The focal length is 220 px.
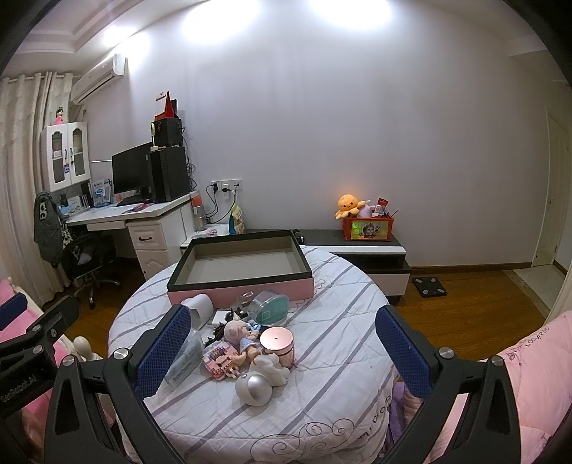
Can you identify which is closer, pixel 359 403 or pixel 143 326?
pixel 359 403

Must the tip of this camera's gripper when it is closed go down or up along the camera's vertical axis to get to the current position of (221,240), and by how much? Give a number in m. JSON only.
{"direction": "up", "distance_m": 0.048}

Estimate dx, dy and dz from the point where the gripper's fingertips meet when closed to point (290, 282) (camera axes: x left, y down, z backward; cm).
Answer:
(-1.5, 3.1, -27.0)

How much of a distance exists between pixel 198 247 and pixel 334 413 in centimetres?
52.2

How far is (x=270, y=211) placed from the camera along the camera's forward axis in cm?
162.1

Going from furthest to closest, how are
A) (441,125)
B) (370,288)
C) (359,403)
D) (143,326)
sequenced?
(441,125) > (370,288) > (143,326) > (359,403)

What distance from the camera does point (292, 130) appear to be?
1365 millimetres

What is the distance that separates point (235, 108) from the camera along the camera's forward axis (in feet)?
4.376

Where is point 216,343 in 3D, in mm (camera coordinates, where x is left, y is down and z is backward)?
(95, 144, -289)

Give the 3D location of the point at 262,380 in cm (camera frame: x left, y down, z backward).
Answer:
(2.2, 16.0, -22.5)

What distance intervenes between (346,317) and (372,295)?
0.287 ft

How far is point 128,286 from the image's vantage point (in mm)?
1659

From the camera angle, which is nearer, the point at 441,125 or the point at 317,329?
the point at 317,329

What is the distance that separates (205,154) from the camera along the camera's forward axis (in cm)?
149.8

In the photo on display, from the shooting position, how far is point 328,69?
44.91 inches

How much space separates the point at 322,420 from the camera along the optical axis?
0.196 metres

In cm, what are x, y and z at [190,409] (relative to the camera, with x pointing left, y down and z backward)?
(11.5, 20.9, -20.4)

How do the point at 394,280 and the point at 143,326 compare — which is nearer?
the point at 143,326

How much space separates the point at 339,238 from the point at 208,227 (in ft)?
3.159

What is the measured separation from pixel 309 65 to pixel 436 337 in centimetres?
196.7

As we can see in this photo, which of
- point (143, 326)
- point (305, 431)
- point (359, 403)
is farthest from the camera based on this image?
point (143, 326)

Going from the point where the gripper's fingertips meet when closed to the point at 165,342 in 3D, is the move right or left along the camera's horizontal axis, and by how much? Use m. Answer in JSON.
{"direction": "left", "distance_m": 0.051}

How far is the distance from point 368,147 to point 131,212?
167.0 cm

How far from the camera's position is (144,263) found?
1.305 m

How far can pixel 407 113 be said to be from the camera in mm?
1182

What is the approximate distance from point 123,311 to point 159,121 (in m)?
1.339

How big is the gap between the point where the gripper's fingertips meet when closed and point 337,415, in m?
0.194
